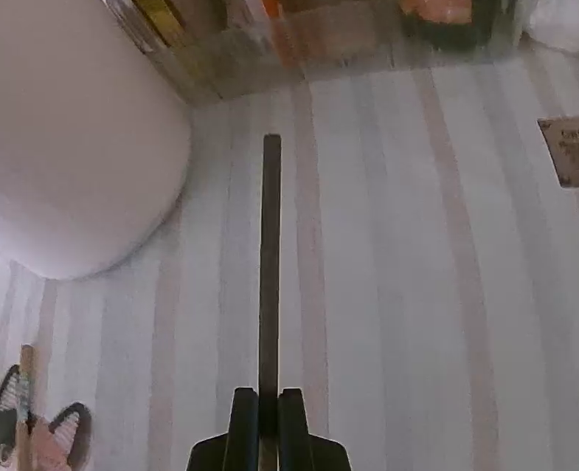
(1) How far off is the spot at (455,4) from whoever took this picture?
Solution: about 24.2 cm
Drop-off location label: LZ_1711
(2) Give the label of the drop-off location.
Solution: The drop-off location is labelled LZ_1711.
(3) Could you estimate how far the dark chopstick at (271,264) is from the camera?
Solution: about 14.1 cm
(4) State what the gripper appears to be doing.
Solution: Holding a thin dark stick
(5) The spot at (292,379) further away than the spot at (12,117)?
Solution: yes
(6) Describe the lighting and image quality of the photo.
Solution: Dim, muted and slightly soft
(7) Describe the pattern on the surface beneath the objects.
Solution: It has soft, muted stripes on a pale background.
